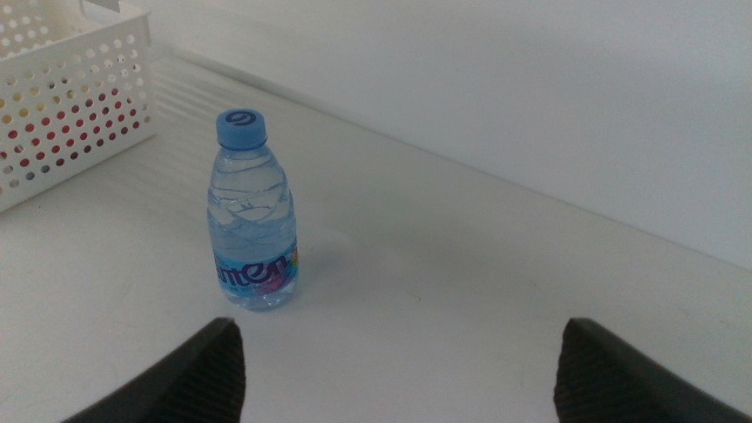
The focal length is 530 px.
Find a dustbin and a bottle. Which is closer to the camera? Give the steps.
Dustbin: pixel (65, 100), depth ≈ 50.5 cm
Bottle: pixel (250, 212), depth ≈ 37.6 cm
Depths: 37.6 < 50.5
Closer: bottle
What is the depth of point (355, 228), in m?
0.519
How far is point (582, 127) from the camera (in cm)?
53.2
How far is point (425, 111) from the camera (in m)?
0.626
